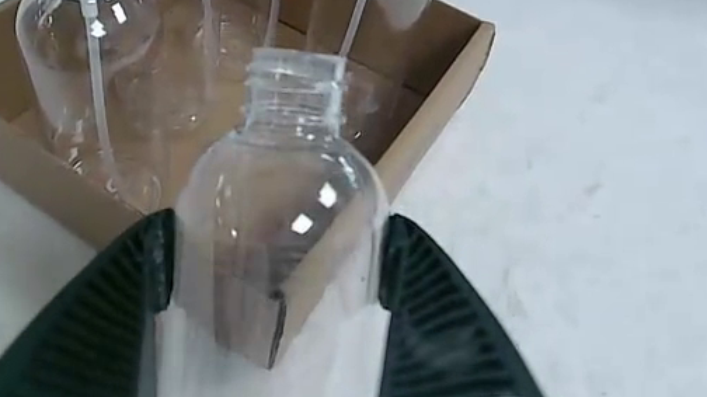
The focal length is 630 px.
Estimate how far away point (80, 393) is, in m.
0.082
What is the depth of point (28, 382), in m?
0.080
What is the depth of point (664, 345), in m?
0.234
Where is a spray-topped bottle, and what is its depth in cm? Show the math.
Position in the image: (90, 18)
Opposite edges: (18, 8), (156, 6)
Apparent size = √((156 - 18)² + (8 - 6)²) = 138 px
True size ≈ 3.7 cm
Distance from the camera = focal length × true size / apparent size = 630 × 3.7 / 138 = 16.9 cm
